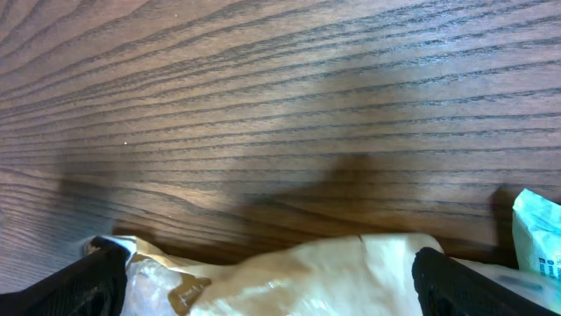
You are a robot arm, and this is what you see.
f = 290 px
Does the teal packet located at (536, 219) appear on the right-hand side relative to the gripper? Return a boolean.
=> True
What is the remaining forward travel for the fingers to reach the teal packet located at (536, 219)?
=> The teal packet located at (536, 219) is 12 mm ahead.
